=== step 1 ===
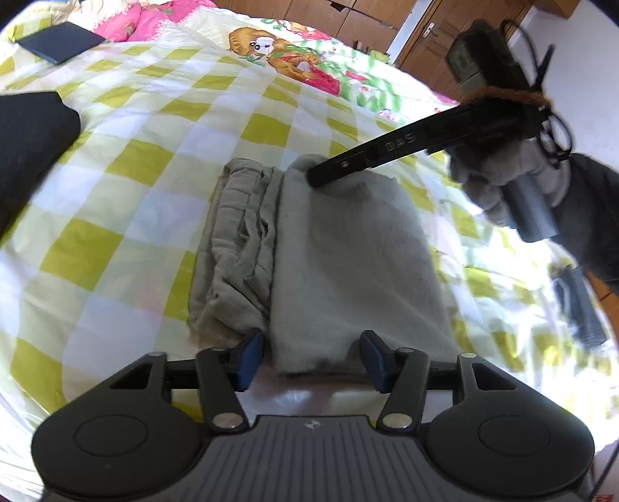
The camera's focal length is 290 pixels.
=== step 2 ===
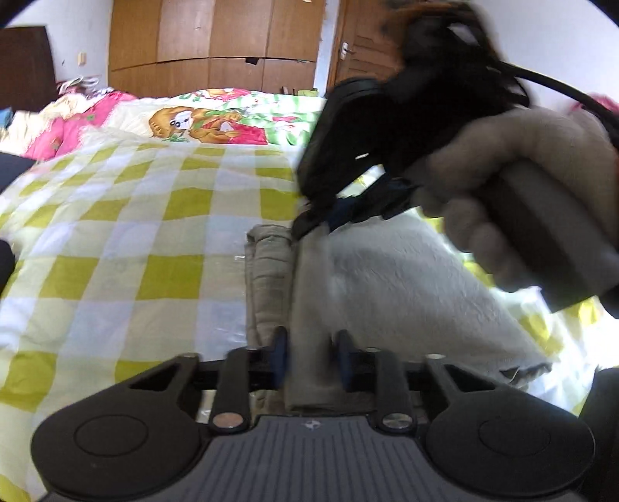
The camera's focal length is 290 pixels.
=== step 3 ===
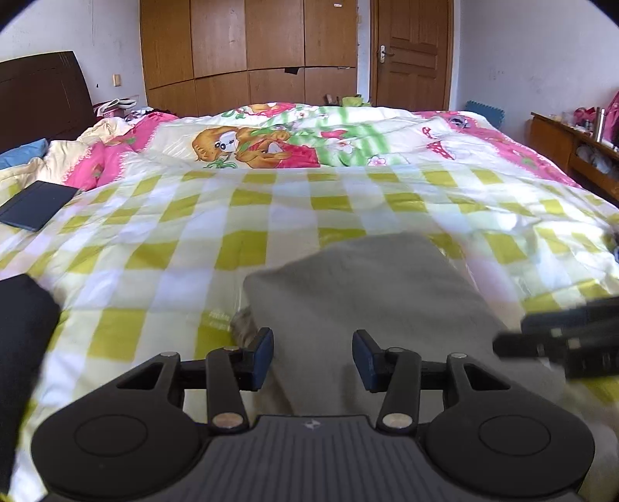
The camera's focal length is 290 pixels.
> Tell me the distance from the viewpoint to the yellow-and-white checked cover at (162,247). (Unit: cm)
Roughly 31.2 cm from the viewpoint.
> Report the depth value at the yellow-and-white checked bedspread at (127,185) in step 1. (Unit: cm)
Its depth is about 21.3 cm.
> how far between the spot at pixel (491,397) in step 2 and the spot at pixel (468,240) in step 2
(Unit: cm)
That's roughly 7.5 cm.
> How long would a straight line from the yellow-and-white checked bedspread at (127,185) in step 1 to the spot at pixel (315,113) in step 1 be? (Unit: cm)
Approximately 32.4 cm.
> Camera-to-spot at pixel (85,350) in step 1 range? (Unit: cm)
13.2 cm from the camera.
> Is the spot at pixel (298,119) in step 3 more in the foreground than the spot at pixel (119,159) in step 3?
No
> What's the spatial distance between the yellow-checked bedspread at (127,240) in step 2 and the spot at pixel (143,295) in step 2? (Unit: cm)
8.2 cm or so.
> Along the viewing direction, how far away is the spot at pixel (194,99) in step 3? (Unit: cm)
The camera is 183.1 cm from the spot at pixel (194,99) in step 3.
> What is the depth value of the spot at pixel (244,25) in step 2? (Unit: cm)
It's about 151.0 cm away.
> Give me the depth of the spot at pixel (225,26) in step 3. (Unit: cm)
Somewhere near 148.6 cm.
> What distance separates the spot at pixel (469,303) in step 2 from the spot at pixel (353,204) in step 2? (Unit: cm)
12.3 cm
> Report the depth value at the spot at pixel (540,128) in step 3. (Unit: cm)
I'd estimate 108.8 cm.
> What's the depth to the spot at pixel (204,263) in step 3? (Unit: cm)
That's 28.7 cm.
